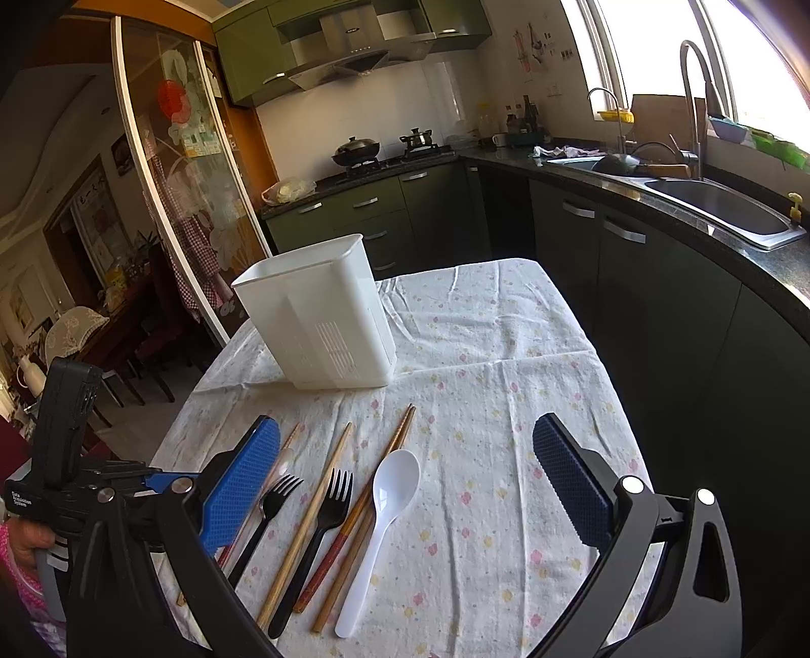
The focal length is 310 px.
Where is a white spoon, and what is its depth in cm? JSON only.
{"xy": [398, 474], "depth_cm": 24.9}
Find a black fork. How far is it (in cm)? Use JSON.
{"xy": [333, 512], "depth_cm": 22.9}
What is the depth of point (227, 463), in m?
0.076
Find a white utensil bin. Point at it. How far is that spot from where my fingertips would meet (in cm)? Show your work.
Where the fingertips would meet: pixel (405, 420), depth: about 12.9 cm
White utensil bin: pixel (313, 302), depth: about 28.4 cm
Ahead = object depth - fingertip depth = 28.4 - 12.9 = 15.5 cm
Right of the fingertips: about -8.4 cm
Down from the fingertips: about -6.6 cm
Total distance = sqrt(ahead^2 + right^2 + down^2) = sqrt(15.5^2 + (-8.4)^2 + (-6.6)^2) = 18.8 cm
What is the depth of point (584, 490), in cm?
6.8
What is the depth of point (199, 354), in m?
1.720
